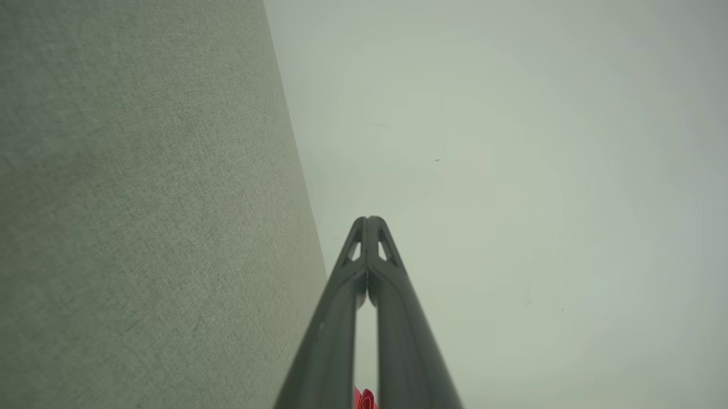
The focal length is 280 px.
[request] Estimate how far from the lens the spot at <283, 175> is. Report lengths in cm. Number only.
[reply] 29.1
[request] Would the spot at <253, 230> be more than 10 centimeters from the camera in this shot? Reply YES or NO.
[reply] YES
[request] How far is the spot at <327, 213> from the spot at <253, 230>, in cm? Number only.
[reply] 41.2
